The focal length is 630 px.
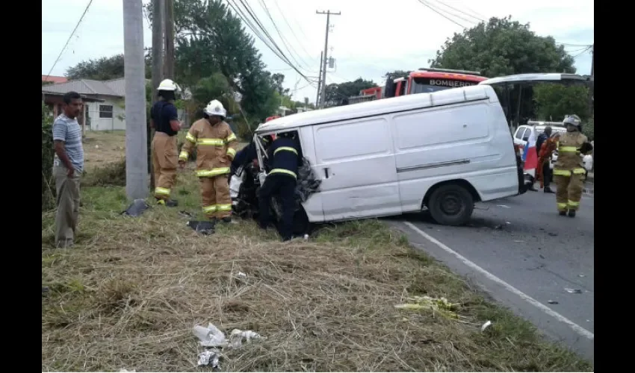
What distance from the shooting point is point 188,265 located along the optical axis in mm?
6320

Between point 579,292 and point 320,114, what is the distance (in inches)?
179

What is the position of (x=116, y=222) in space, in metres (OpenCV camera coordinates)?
(-2.66, 0.48, 8.34)

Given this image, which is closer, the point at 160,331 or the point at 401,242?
the point at 160,331

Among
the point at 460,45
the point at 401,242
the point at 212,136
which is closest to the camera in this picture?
the point at 401,242

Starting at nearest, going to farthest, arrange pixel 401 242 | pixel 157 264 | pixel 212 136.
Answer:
pixel 157 264 → pixel 401 242 → pixel 212 136

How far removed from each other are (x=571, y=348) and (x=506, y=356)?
570 mm

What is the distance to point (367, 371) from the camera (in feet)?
13.7

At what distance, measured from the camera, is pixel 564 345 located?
4719 mm

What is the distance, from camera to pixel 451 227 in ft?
32.1

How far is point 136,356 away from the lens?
4.31 metres

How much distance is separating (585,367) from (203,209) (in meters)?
6.54

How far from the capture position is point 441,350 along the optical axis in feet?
14.6

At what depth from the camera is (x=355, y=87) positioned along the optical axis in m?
64.9

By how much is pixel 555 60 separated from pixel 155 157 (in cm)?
2546

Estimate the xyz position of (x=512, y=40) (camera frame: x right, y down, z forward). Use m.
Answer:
(9.36, -7.02, 30.23)

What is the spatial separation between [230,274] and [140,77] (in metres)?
5.48

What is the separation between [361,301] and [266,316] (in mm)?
887

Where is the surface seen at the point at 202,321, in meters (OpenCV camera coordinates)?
(-0.89, 1.04, 4.84)

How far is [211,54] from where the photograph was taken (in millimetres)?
39719

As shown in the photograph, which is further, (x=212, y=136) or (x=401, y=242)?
(x=212, y=136)

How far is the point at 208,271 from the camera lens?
236 inches

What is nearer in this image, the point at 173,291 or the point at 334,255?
the point at 173,291
